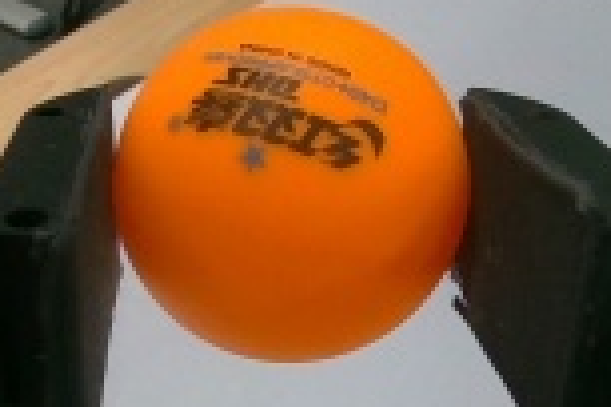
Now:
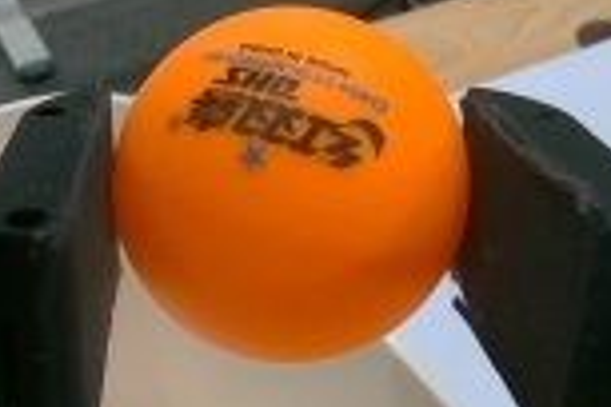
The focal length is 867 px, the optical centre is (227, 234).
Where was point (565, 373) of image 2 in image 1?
on the gripper
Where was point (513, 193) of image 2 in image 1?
on the gripper
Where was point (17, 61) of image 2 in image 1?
out of view
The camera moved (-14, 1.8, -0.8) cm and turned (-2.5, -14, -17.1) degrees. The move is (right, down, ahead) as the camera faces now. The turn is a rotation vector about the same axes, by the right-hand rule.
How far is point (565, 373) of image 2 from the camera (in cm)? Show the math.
In image 1: it moves with the camera, so can't triangulate
Depth: about 8.4 cm
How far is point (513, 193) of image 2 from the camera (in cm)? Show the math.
In image 1: it moves with the camera, so can't triangulate
Depth: about 9.4 cm
